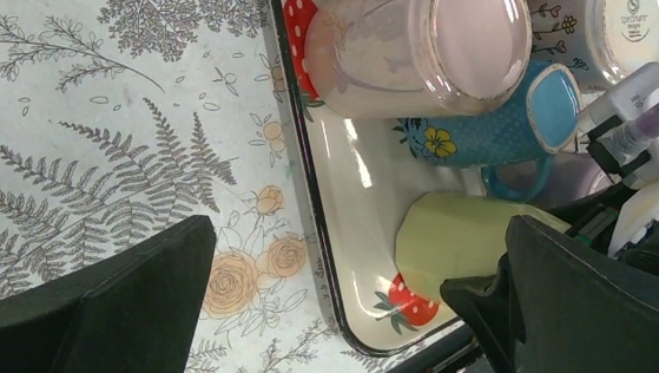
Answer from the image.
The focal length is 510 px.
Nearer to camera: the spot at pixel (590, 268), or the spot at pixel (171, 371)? The spot at pixel (590, 268)
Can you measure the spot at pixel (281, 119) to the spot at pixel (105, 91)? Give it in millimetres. 102 millimeters
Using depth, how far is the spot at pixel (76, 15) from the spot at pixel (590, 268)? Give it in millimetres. 273 millimeters
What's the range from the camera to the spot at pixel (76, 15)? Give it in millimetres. 269 millimeters
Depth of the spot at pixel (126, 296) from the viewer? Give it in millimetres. 99 millimeters
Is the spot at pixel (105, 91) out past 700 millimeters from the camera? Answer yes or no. No
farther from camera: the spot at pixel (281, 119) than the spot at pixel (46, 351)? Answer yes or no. Yes
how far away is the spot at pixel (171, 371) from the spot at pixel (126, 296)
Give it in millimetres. 32 millimeters
